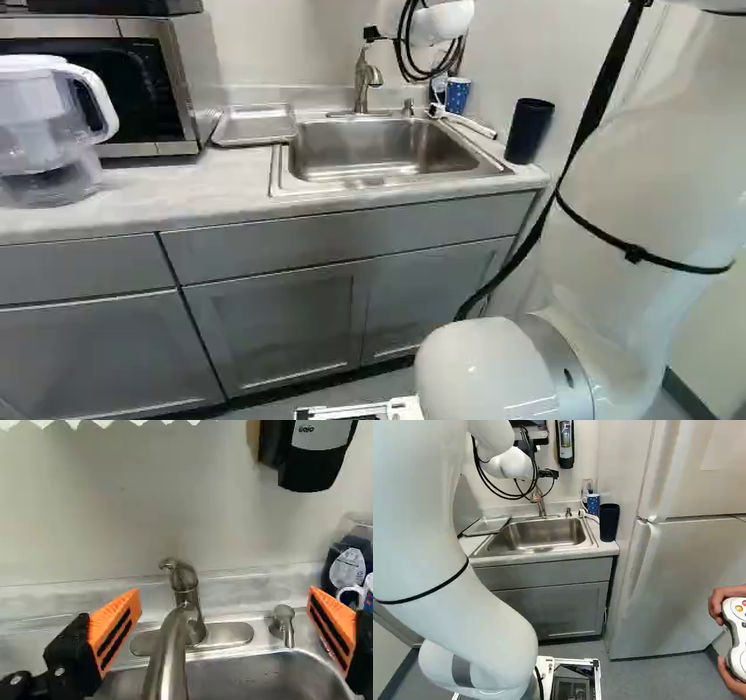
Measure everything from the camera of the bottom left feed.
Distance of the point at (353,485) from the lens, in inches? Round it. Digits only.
14
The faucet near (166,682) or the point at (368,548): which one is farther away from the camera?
point at (368,548)
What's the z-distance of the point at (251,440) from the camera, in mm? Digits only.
330
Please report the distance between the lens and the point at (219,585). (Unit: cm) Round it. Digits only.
50
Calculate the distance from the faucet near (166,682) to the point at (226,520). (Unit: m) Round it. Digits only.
0.30
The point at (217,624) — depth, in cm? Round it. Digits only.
48
